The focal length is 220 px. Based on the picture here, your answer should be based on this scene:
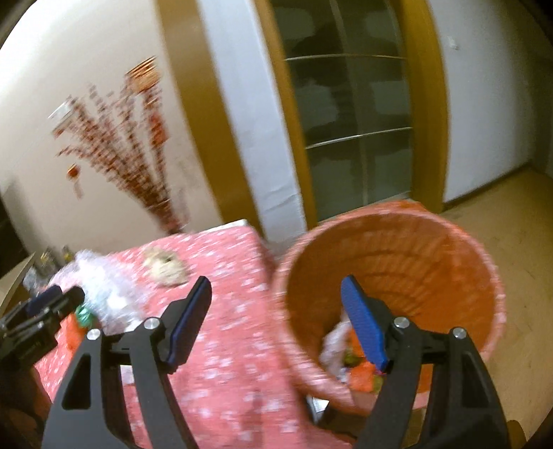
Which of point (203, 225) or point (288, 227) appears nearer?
point (203, 225)

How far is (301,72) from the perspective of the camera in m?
0.94

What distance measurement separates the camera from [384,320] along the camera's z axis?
0.246ft

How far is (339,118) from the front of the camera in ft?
3.66

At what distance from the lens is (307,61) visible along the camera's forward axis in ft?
2.99

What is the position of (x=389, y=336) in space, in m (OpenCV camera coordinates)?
(0.043, 0.043, 0.068)

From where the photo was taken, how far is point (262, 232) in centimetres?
103.3

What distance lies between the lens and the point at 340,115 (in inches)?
43.59

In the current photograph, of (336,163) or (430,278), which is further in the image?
(336,163)

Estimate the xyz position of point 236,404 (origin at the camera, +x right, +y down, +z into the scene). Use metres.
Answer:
(-0.035, 0.158, 0.141)

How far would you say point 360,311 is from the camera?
8.8 cm

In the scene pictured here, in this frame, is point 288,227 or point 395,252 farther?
point 288,227

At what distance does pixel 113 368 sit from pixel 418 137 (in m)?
1.65

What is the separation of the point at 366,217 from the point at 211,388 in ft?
0.97

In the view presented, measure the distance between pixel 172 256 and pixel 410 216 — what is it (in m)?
0.36

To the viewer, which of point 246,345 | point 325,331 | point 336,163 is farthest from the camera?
point 336,163

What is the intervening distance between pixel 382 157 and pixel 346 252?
122.8 cm

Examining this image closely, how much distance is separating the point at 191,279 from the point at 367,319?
0.26 meters

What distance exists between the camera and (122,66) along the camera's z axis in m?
0.53

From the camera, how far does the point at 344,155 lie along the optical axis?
1.24m

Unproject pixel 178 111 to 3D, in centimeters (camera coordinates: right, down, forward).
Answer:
(-37.0, -42.8, 68.7)

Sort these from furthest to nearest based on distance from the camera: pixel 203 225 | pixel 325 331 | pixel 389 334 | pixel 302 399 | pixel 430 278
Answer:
1. pixel 203 225
2. pixel 325 331
3. pixel 430 278
4. pixel 302 399
5. pixel 389 334

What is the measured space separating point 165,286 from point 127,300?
2.63 inches
